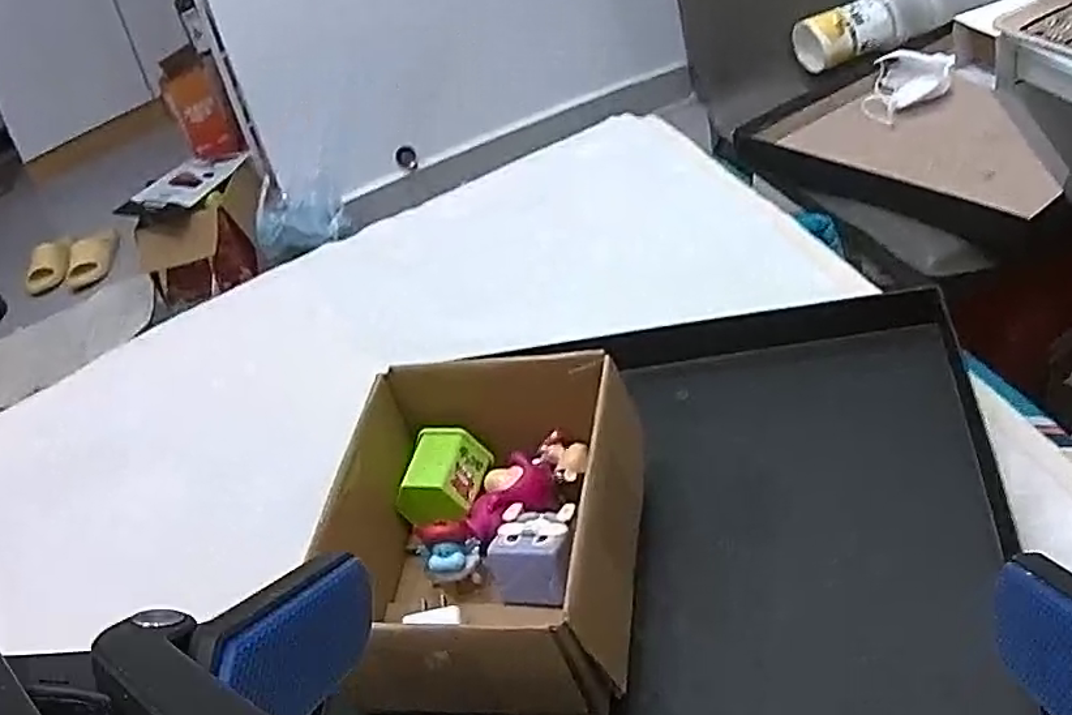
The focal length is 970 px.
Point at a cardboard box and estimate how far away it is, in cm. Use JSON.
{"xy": [510, 662], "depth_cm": 44.4}
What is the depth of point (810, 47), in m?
1.070
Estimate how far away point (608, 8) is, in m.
1.953
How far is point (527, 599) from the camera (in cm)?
53.5
